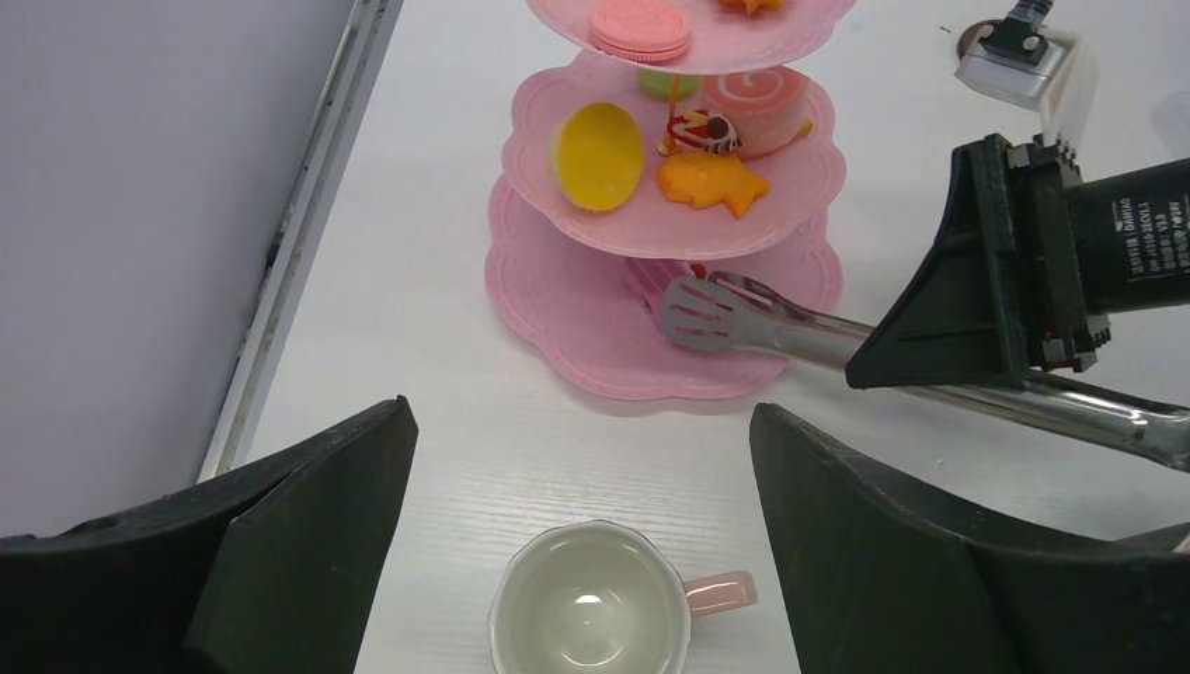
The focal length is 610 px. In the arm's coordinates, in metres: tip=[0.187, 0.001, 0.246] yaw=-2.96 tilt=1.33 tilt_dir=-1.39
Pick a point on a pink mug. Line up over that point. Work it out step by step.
Pink mug: at (597, 604)
Where the gripper would land: (597, 543)
Gap right in the image ~ 0.001 m
Gap up in the image ~ -0.038 m
Image right, in the arm's axes = (cos(yaw), sin(yaw)) = (cos(-2.96), sin(-2.96)) = (-0.984, -0.181)
Image up, in the arm's axes = (-sin(yaw), cos(yaw)) = (0.181, -0.984)
Move = gap right * image right + gap up * image up = 0.001 * (-0.984, -0.181) + (-0.038) * (0.181, -0.984) = (-0.008, 0.037) m
Goal = tip + move = (0.187, 0.001) + (-0.008, 0.037) = (0.179, 0.038) m
Length of the move = sqrt((-0.008)**2 + 0.037**2) = 0.038 m
Already lined up (within 0.02 m)? 0.038 >= 0.02, so no
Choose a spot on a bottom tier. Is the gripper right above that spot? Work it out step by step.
Bottom tier: at (567, 305)
Where the gripper would land: (597, 543)
Gap right in the image ~ -0.024 m
Gap up in the image ~ 0.163 m
Image right, in the arm's axes = (cos(yaw), sin(yaw)) = (cos(-2.96), sin(-2.96)) = (-0.984, -0.181)
Image up, in the arm's axes = (-sin(yaw), cos(yaw)) = (0.181, -0.984)
Move = gap right * image right + gap up * image up = -0.024 * (-0.984, -0.181) + 0.163 * (0.181, -0.984) = (0.053, -0.156) m
Goal = tip + move = (0.187, 0.001) + (0.053, -0.156) = (0.240, -0.155) m
Length of the move = sqrt(0.053**2 + (-0.156)**2) = 0.165 m
Lined up (within 0.02 m)? 0.165 >= 0.02, so no
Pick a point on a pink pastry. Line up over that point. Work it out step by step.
Pink pastry: at (642, 28)
Where the gripper would land: (597, 543)
Gap right in the image ~ 0.018 m
Gap up in the image ~ 0.178 m
Image right, in the arm's axes = (cos(yaw), sin(yaw)) = (cos(-2.96), sin(-2.96)) = (-0.984, -0.181)
Image up, in the arm's axes = (-sin(yaw), cos(yaw)) = (0.181, -0.984)
Move = gap right * image right + gap up * image up = 0.018 * (-0.984, -0.181) + 0.178 * (0.181, -0.984) = (0.015, -0.178) m
Goal = tip + move = (0.187, 0.001) + (0.015, -0.178) = (0.202, -0.177) m
Length of the move = sqrt(0.015**2 + (-0.178)**2) = 0.179 m
Already lined up (within 0.02 m)? 0.179 >= 0.02, so no
